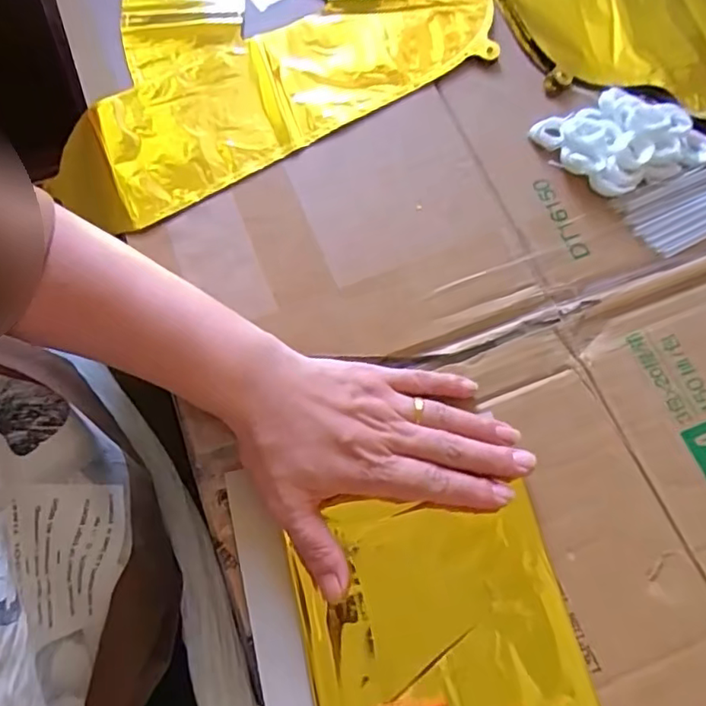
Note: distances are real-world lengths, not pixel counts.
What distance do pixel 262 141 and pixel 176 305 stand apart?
0.583 ft

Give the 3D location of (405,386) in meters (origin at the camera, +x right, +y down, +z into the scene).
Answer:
(0.030, 0.019, 0.351)

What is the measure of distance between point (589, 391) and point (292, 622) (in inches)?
8.80

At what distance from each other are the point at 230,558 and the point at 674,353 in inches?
11.94

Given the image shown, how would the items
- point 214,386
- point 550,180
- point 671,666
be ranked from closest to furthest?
point 214,386, point 671,666, point 550,180

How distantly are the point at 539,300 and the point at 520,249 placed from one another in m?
0.039

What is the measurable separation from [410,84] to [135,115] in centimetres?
21.1

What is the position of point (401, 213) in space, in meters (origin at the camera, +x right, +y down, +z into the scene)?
(0.032, -0.096, 0.400)

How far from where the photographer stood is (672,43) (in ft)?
1.542

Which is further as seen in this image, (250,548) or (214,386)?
(250,548)

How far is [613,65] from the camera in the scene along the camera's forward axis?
18.25 inches

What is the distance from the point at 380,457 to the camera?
1.049ft

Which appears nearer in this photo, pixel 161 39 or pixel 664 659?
pixel 664 659

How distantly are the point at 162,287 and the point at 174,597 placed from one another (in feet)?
0.805

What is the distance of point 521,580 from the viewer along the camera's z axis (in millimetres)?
331

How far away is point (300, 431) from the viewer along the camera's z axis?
30.9 centimetres

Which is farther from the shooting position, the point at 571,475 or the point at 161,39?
the point at 161,39

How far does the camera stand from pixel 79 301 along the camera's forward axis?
287 millimetres

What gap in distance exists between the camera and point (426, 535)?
0.335m

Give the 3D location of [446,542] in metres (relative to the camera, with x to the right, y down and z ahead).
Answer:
(0.050, 0.104, 0.333)

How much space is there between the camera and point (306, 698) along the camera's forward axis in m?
0.315

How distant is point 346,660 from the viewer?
1.052ft

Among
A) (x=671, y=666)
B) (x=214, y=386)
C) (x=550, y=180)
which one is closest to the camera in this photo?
(x=214, y=386)
